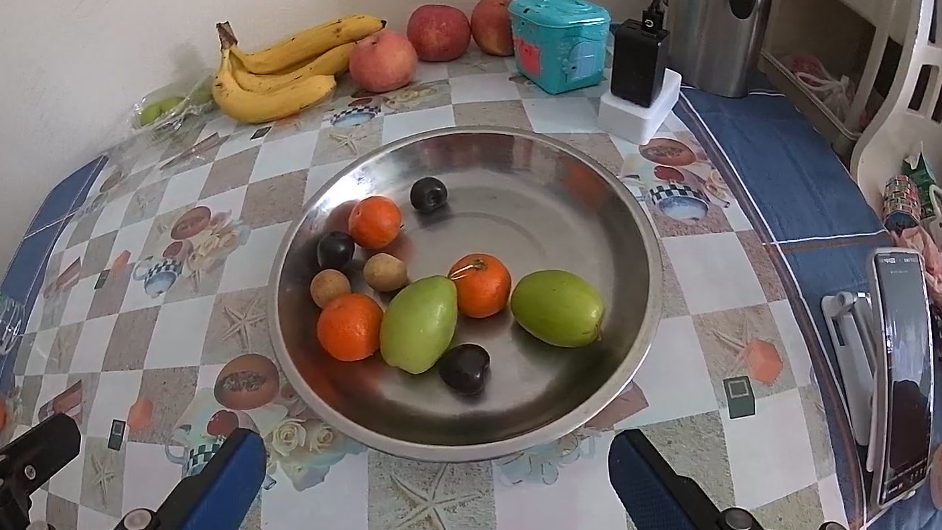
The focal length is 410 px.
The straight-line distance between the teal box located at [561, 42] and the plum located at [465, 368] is 0.300 m.
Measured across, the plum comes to 0.028 m.
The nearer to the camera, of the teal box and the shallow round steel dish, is the shallow round steel dish.
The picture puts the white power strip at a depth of 0.288 m.
